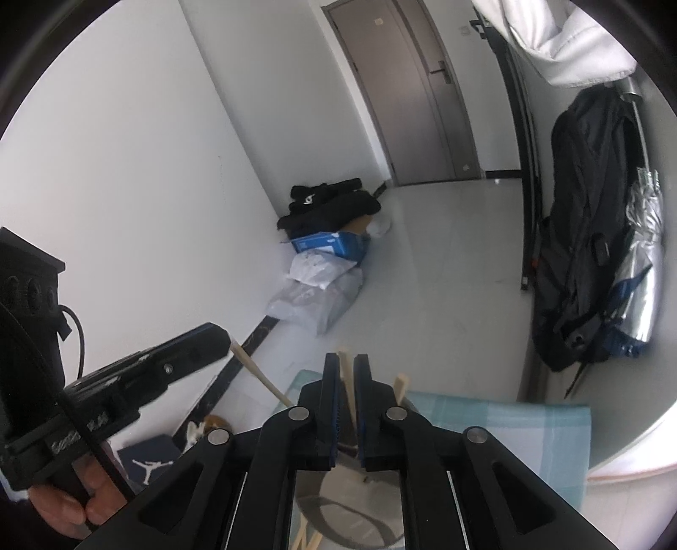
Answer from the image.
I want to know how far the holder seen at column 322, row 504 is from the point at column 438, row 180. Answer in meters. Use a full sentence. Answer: Measured point to point, the holder seen at column 322, row 504 and the point at column 438, row 180 are 2.487 meters apart.
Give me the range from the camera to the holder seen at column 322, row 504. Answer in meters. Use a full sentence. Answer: Measured from the camera, the holder seen at column 322, row 504 is 0.156 meters away.
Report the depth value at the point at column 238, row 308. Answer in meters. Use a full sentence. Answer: The camera sees the point at column 238, row 308 at a depth of 1.130 meters.
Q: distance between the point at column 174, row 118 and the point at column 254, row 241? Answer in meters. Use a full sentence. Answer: The estimated distance from the point at column 254, row 241 to the point at column 174, row 118 is 0.717 meters.
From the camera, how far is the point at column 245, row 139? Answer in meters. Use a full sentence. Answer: The depth of the point at column 245, row 139 is 1.084 meters.
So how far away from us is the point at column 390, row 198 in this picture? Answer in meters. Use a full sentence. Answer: From where the picture was taken, the point at column 390, row 198 is about 2.166 meters away.
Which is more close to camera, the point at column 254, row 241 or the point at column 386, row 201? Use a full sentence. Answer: Looking at the point at column 254, row 241 and the point at column 386, row 201, the camera sits closer to the point at column 254, row 241.
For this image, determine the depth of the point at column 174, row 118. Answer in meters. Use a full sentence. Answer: The camera depth at the point at column 174, row 118 is 0.732 meters.
